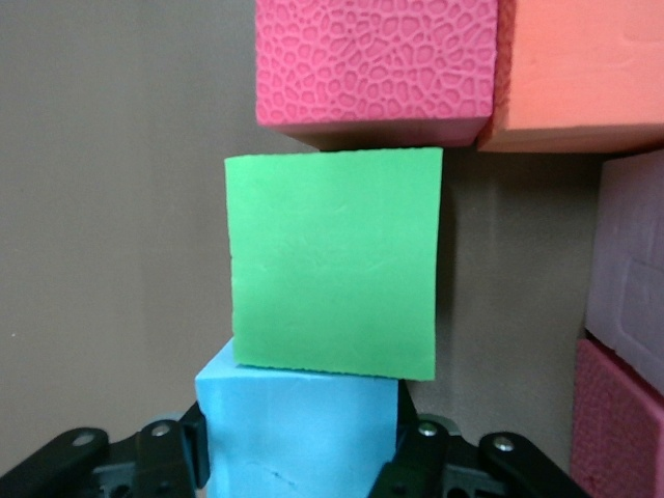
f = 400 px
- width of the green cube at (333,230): 5.6 cm
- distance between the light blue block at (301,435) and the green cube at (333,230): 6.1 cm
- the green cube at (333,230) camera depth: 10.7 cm
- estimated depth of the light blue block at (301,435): 11.7 cm
